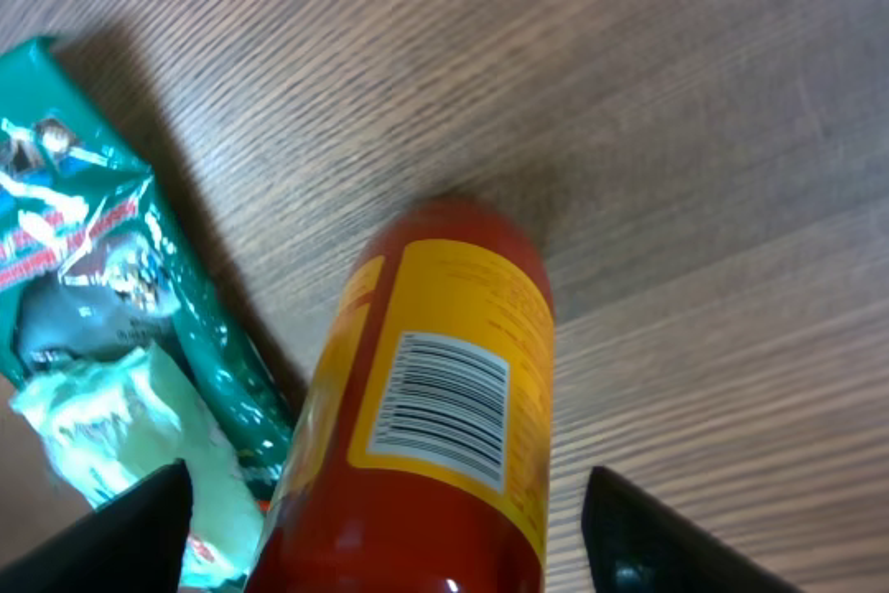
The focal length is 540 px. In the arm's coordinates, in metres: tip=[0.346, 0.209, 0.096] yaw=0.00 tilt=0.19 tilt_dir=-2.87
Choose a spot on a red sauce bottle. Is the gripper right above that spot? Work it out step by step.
Red sauce bottle: pixel (412, 496)
Where the gripper would land: (445, 253)
Error right in the picture ≈ 0.006 m (measured parallel to the ground, though from here the point appears left of the landing spot)
Error up in the picture ≈ 0.013 m (measured parallel to the ground, though from here the point appears below the landing spot)
Picture right, in the arm's axes = (cos(yaw), sin(yaw)) = (cos(0.00), sin(0.00)) = (1.000, 0.000)
Picture up, in the arm's axes = (-sin(yaw), cos(yaw)) = (0.000, 1.000)
Move = error right × picture right + error up × picture up = 0.006 × (1.000, 0.000) + 0.013 × (0.000, 1.000) = (0.006, 0.013) m
Goal = tip + move = (0.346, 0.209) + (0.006, 0.013) = (0.352, 0.222) m
Length of the move = √(0.006² + 0.013²) = 0.014 m
Lined up (within 0.02 m)? 0.014 < 0.02, so yes
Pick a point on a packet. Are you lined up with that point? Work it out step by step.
Packet: pixel (20, 221)
Where the gripper would land: (445, 253)
Error right in the picture ≈ -0.153 m
Error up in the picture ≈ 0.009 m
Picture right, in the arm's axes = (cos(yaw), sin(yaw)) = (cos(0.00), sin(0.00)) = (1.000, 0.000)
Picture up, in the arm's axes = (-sin(yaw), cos(yaw)) = (0.000, 1.000)
Move = error right × picture right + error up × picture up = -0.153 × (1.000, 0.000) + 0.009 × (0.000, 1.000) = (-0.153, 0.009) m
Goal = tip + move = (0.346, 0.209) + (-0.153, 0.009) = (0.193, 0.218) m
Length of the move = √((-0.153)² + 0.009²) = 0.153 m
Lined up (within 0.02 m)? 0.153 ≥ 0.02, so no
